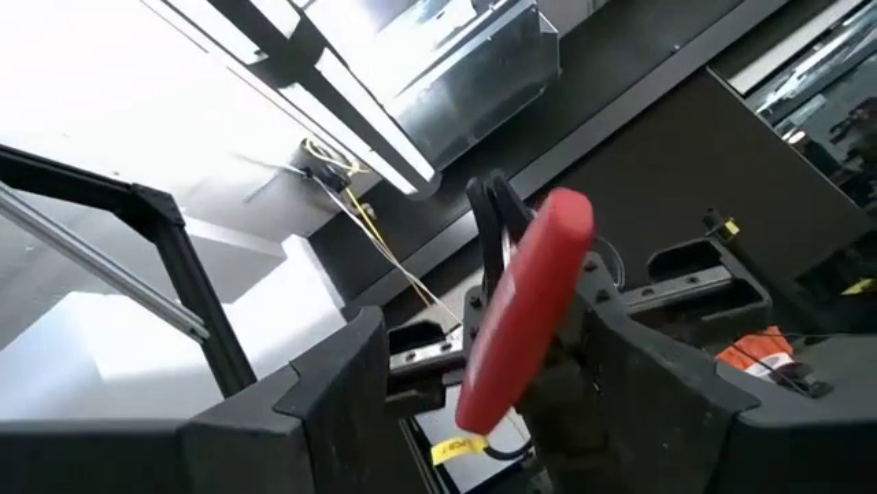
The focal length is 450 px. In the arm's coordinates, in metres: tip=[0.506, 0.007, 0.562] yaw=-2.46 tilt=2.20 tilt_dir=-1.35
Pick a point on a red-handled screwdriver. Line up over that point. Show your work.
Red-handled screwdriver: pixel (528, 309)
Where the gripper would land: (492, 329)
Offset right in the image ≈ 0.009 m
Offset up in the image ≈ -0.005 m (measured in the arm's xy plane; from this camera angle, the point appears above the landing spot)
Image right, in the arm's axes = (cos(yaw), sin(yaw)) = (cos(-2.46), sin(-2.46)) = (-0.777, -0.630)
Image up, in the arm's axes = (-sin(yaw), cos(yaw)) = (0.630, -0.777)
Move = offset right × image right + offset up × image up = 0.009 × (-0.777, -0.630) + (-0.005) × (0.630, -0.777) = (-0.010, -0.002) m
Goal = tip + move = (0.506, 0.007) + (-0.010, -0.002) = (0.496, 0.005) m
Length of the move = √((-0.010)² + (-0.002)²) = 0.010 m
Lined up before moving (within 0.02 m)? 0.010 < 0.02, so yes
